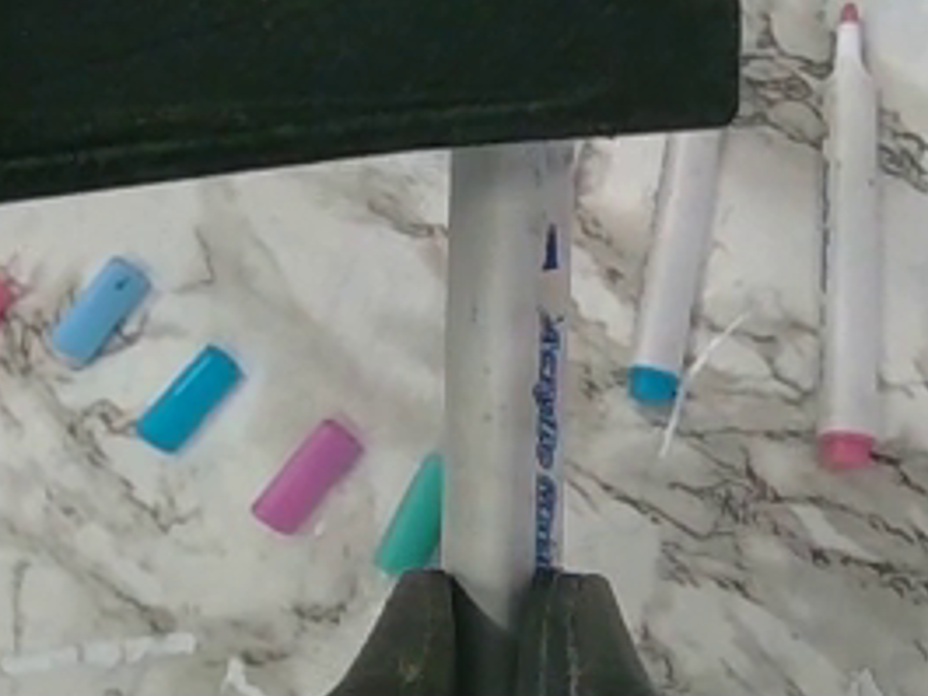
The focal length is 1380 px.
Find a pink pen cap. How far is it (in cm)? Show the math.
Position in the image: (327, 456)
Edge pixels: (268, 526), (346, 432)
Size in the image = √((346 - 268)² + (526 - 432)²) = 122 px
Actual size ≈ 3.1 cm
Distance = focal length · actual size / size in the image = 1380 · 3.1 / 122 = 35.1 cm
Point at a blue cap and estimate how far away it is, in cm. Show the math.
Position in the image: (201, 386)
Edge pixels: (150, 444), (231, 357)
Size in the image = √((231 - 150)² + (444 - 357)²) = 119 px
Actual size ≈ 3.2 cm
Distance = focal length · actual size / size in the image = 1380 · 3.2 / 119 = 37.1 cm
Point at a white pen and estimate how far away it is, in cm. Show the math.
Position in the image: (856, 131)
Edge pixels: (847, 467), (858, 16)
Size in the image = √((858 - 847)² + (467 - 16)²) = 451 px
Actual size ≈ 10.9 cm
Distance = focal length · actual size / size in the image = 1380 · 10.9 / 451 = 33.4 cm
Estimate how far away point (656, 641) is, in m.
0.320
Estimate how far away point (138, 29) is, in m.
0.116
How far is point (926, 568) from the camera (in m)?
0.304
